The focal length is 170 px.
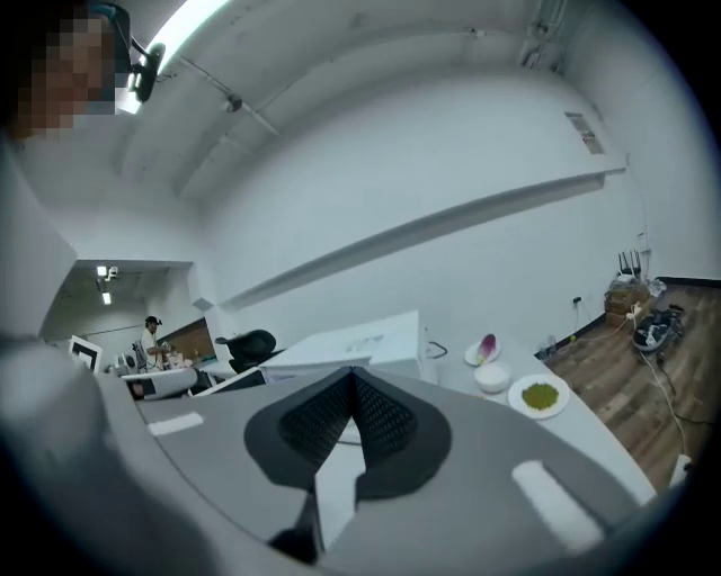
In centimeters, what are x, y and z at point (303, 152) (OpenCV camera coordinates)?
(-54.3, -131.0, 136.7)

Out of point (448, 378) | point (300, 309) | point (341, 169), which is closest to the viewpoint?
point (448, 378)

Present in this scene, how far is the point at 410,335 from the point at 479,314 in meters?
1.184

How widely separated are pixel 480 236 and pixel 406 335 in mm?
1247

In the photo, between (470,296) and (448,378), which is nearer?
(448,378)

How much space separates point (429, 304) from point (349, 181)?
3.875 feet

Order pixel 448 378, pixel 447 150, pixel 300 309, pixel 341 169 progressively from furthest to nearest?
pixel 300 309 > pixel 341 169 > pixel 447 150 > pixel 448 378

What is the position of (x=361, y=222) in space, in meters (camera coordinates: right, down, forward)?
(0.014, -0.495, 1.263)

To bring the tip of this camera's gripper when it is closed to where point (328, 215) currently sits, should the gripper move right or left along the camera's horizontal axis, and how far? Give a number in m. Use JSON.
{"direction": "left", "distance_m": 0.249}

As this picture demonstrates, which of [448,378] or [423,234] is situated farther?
[423,234]

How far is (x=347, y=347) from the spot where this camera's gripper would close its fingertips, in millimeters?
287

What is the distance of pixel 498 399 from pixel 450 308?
3.266 ft

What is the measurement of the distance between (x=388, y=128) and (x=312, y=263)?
1367 millimetres

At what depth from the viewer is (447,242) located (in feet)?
3.953

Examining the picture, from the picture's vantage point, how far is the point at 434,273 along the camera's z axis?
1.251m

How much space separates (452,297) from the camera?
121.7 cm

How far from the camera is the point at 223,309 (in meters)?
1.947

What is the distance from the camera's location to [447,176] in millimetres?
1037

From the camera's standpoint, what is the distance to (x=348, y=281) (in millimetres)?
1470

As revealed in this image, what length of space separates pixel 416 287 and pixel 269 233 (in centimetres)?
145.9

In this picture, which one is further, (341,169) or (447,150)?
(341,169)

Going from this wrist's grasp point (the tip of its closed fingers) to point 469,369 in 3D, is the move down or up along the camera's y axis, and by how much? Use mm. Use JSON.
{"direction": "down", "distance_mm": 230}

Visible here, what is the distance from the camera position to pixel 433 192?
1084mm

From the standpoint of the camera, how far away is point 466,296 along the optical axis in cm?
118.2

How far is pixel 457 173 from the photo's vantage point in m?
1.011

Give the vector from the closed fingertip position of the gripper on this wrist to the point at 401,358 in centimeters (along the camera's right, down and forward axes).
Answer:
(7.2, 5.8, 13.9)

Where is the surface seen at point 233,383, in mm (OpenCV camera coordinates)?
(-309, 239, 329)
